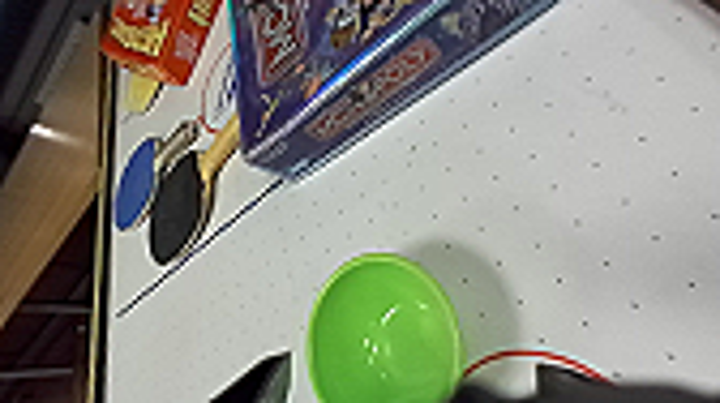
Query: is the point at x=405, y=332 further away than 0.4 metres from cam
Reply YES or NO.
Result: NO
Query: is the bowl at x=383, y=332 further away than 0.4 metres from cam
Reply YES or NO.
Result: NO
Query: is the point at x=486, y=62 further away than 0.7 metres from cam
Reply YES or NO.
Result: NO
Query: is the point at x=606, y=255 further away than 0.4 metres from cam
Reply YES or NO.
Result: NO
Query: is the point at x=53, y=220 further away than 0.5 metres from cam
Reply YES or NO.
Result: YES
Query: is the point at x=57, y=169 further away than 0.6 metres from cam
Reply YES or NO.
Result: YES
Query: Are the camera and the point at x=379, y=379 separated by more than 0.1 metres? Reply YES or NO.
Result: YES
